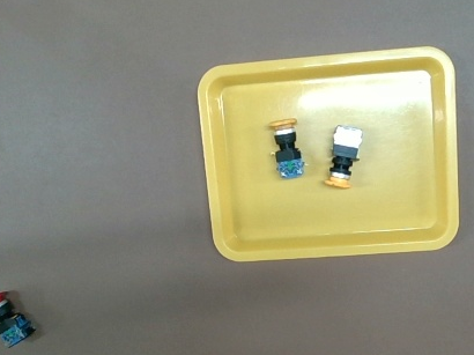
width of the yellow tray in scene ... 33.2cm
